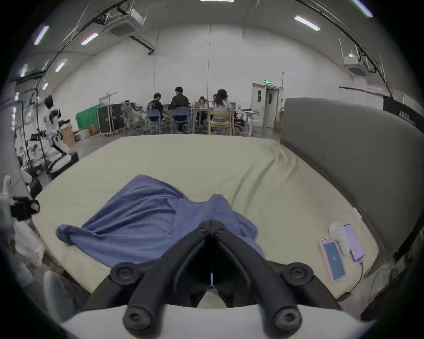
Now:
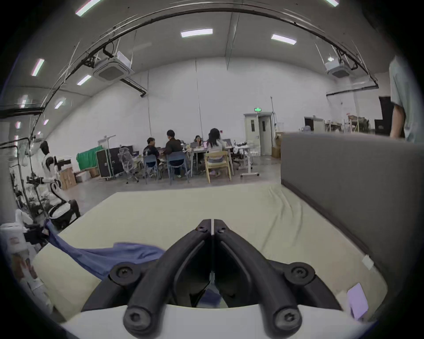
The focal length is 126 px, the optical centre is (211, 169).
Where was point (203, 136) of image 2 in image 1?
[208, 97]
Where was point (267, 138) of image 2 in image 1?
[272, 111]
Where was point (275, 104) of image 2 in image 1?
[286, 80]
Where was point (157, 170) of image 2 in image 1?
[159, 125]
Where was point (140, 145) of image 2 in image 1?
[143, 102]
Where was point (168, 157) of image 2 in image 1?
[172, 111]
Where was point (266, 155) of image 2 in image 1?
[267, 127]
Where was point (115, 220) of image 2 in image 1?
[123, 153]
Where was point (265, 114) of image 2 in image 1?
[274, 87]
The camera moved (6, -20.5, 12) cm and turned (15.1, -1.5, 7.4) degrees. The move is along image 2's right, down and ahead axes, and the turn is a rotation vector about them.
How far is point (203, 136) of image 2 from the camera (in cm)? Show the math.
Same point in image 1: (208, 97)
Lens distortion: too large to triangulate
Depth ≈ 574.3 cm
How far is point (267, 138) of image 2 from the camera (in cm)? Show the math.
Same point in image 1: (272, 111)
Lens distortion: too large to triangulate
Depth ≈ 604.8 cm
